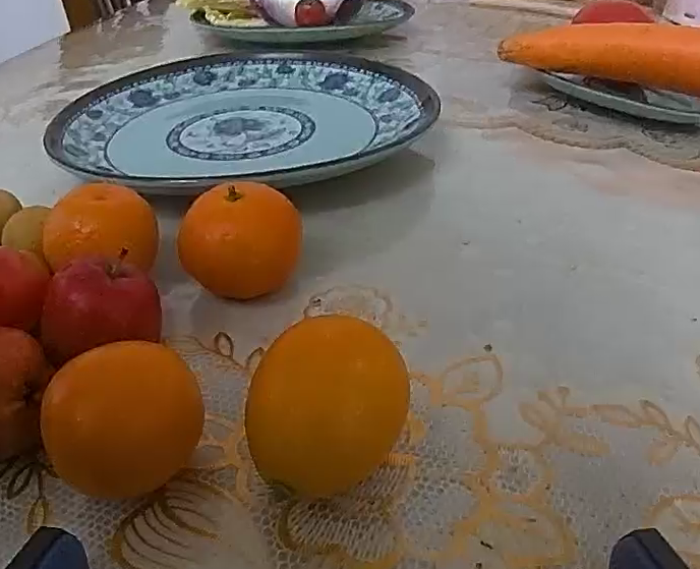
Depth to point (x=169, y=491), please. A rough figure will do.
0.12m
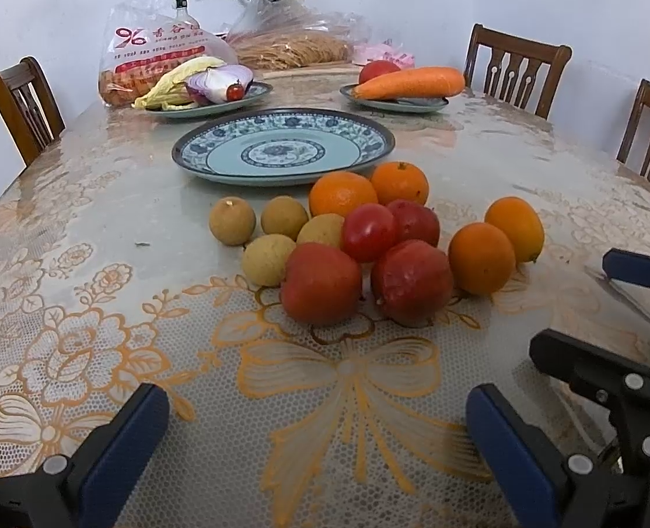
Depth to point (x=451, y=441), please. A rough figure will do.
0.10m
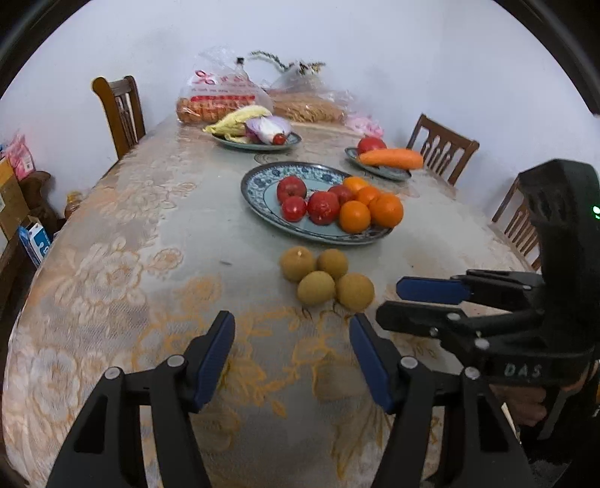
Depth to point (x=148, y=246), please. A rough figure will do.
0.17m
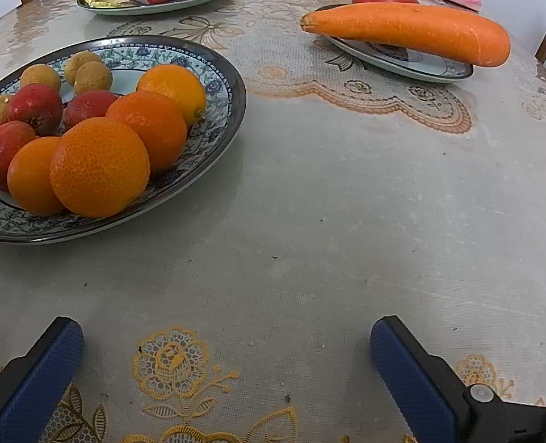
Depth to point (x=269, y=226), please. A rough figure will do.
0.14m
